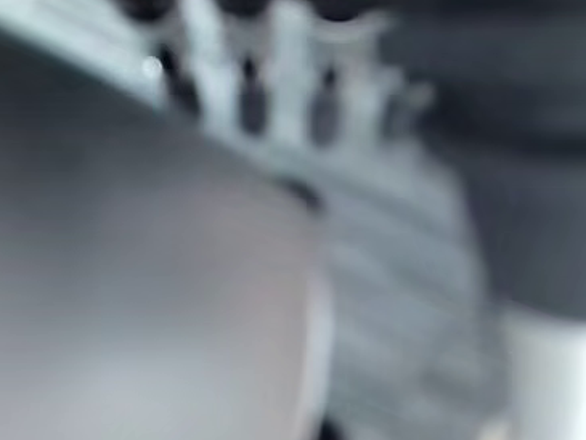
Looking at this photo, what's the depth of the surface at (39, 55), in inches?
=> 2.7
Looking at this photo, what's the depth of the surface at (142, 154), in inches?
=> 2.7
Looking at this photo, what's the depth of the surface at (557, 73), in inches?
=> 2.7
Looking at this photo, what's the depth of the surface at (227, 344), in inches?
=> 2.5
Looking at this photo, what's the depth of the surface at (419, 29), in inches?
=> 3.0
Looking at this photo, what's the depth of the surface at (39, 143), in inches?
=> 2.5
